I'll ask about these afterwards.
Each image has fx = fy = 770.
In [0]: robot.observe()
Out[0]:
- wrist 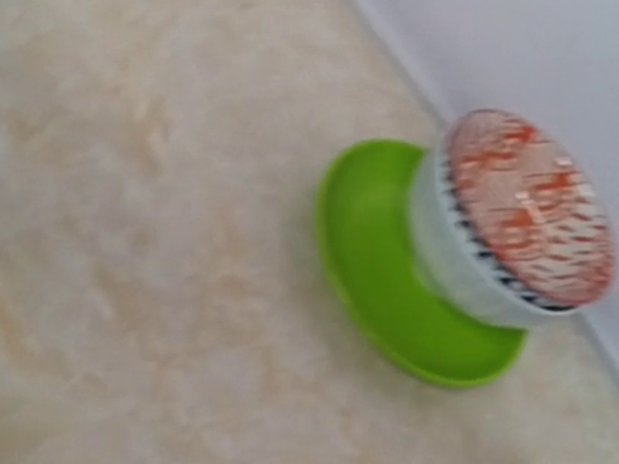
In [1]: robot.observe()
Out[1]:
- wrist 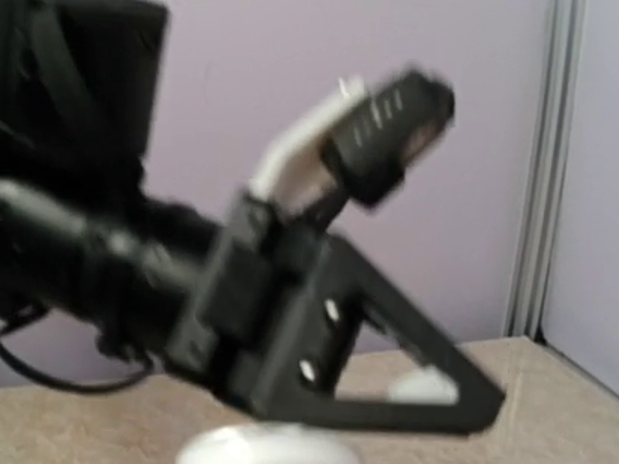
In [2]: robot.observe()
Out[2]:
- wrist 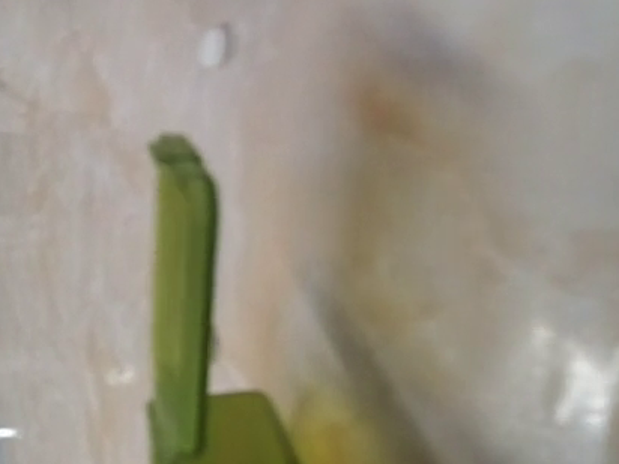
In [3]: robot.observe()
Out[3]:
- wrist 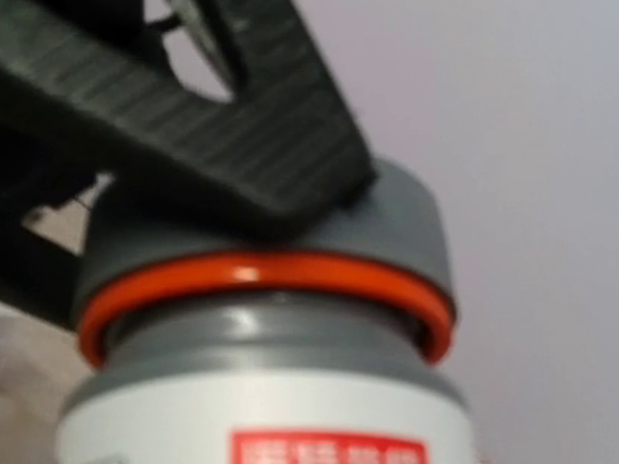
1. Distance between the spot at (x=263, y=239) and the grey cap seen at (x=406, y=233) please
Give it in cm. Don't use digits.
Two centimetres
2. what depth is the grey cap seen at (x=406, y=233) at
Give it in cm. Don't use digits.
Nine centimetres
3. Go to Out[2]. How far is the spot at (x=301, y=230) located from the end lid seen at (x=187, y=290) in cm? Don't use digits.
Four centimetres
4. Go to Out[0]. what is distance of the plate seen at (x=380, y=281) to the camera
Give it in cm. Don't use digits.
Forty-one centimetres
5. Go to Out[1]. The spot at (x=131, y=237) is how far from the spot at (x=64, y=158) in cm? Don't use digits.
Four centimetres
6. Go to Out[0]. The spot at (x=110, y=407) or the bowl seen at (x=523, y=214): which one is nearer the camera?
The spot at (x=110, y=407)
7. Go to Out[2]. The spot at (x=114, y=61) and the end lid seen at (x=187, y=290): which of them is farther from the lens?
The spot at (x=114, y=61)
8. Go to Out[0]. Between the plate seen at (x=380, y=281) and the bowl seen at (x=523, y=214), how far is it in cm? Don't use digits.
Ten centimetres
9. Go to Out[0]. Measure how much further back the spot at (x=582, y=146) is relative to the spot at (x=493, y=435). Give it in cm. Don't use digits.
Eight centimetres
